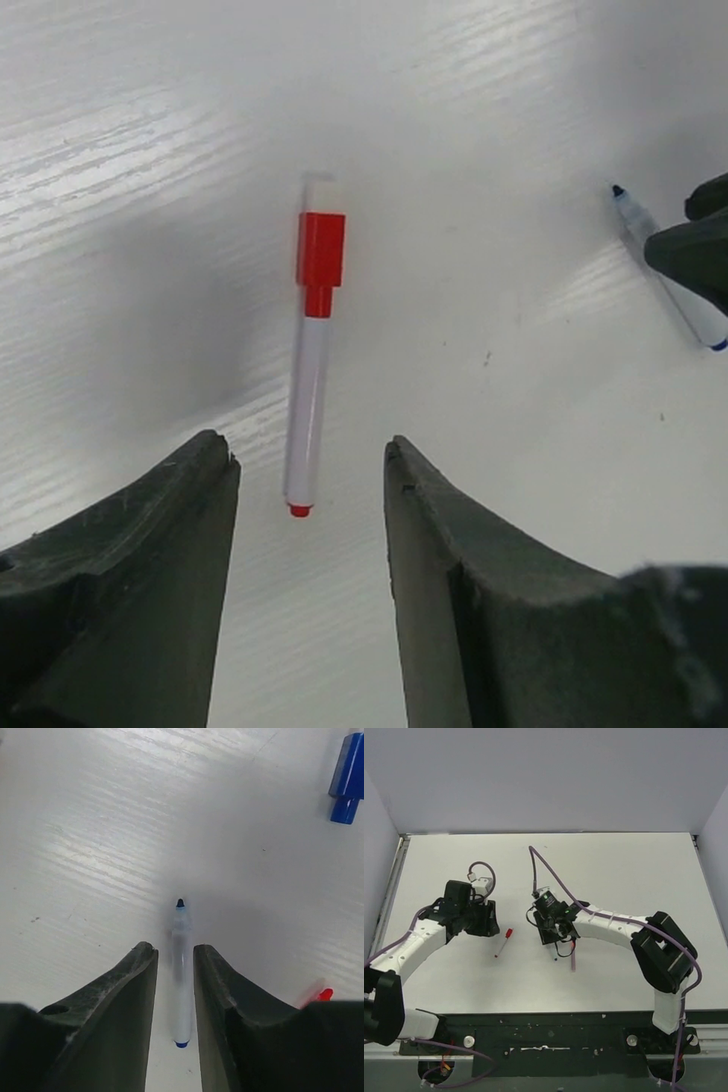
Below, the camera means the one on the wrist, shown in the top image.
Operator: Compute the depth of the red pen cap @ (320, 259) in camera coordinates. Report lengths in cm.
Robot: ~21.1 centimetres
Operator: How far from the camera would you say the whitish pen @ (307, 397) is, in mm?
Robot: ~226 millimetres
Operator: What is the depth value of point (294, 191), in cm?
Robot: ~21.5 centimetres
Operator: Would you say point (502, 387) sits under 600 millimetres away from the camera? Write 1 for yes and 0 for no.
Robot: 1
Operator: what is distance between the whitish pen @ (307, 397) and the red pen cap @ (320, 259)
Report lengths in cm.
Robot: ~4.8 centimetres
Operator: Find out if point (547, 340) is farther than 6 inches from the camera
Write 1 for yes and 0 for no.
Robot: 1
